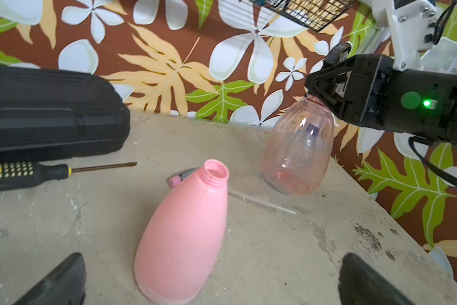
- Give the depth of the opaque pink cone-shaped bottle relative to the camera.
1. 1048 mm 2. 2221 mm 3. 233 mm 4. 494 mm
- 3. 233 mm
- What's the biggest dimension of the opaque pink cone-shaped bottle?
1. 220 mm 2. 150 mm 3. 103 mm 4. 323 mm
- 2. 150 mm
- open gripper how much for the opaque pink cone-shaped bottle?
1. 73 mm 2. 117 mm
- 1. 73 mm
